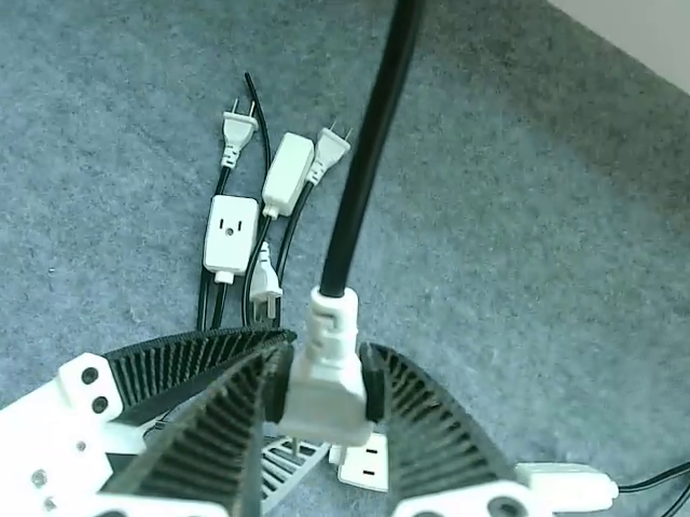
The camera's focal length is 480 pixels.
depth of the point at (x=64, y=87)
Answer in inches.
I'd estimate 14.2 inches.
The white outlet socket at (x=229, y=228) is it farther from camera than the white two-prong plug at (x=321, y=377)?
Yes.
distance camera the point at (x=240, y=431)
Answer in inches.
Its depth is about 3.7 inches.
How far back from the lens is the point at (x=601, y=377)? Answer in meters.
The camera is 0.329 meters from the point at (x=601, y=377).
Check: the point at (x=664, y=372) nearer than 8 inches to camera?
No.
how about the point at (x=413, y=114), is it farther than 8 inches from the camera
Yes.
